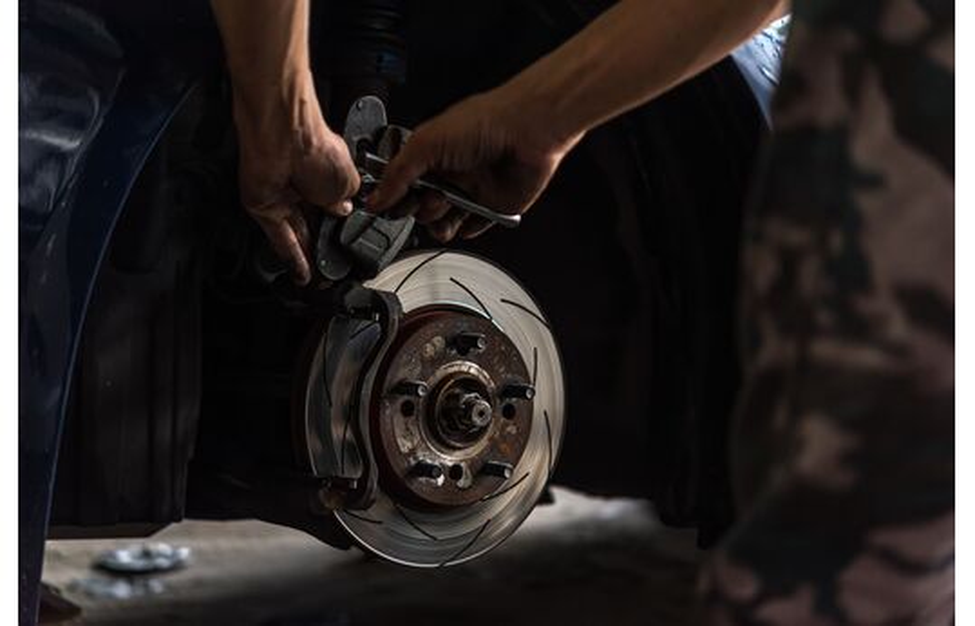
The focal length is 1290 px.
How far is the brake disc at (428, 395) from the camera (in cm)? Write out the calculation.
Edge pixels: (432, 251), (432, 567)
Actual size: about 34.1 cm
Apparent size = 567 - 251 = 316 px
Distance from the camera = focal length * actual size / apparent size = 1290 * 34.1 / 316 = 139.2 cm
